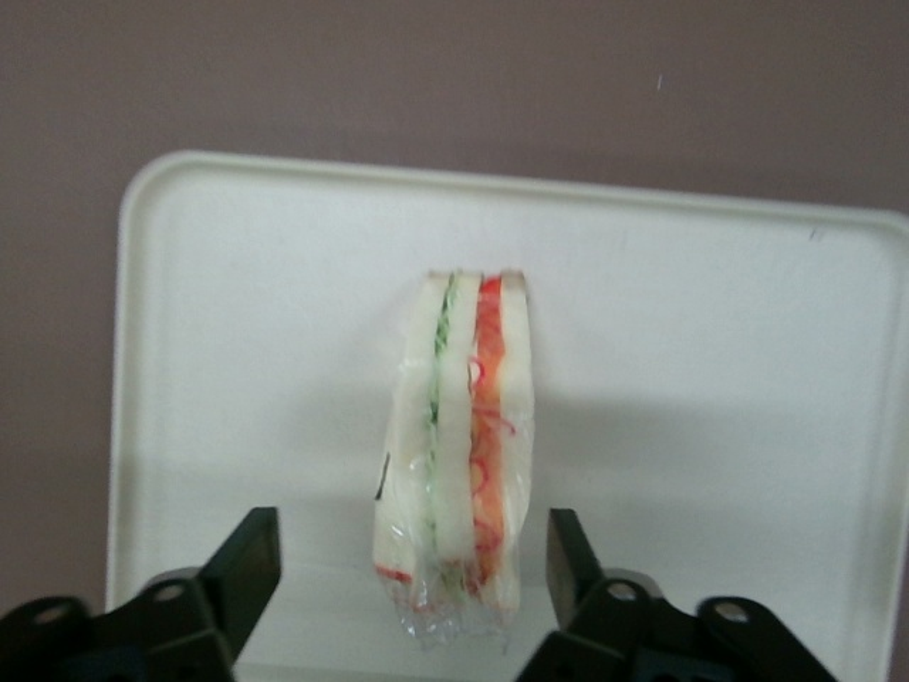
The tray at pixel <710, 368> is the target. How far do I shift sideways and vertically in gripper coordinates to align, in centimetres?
Move 13.1 cm to the right and 2.7 cm up.
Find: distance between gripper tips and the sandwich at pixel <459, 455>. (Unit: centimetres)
That's about 3.4 cm.
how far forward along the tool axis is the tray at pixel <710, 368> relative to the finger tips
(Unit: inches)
I'd say 3.9 in.
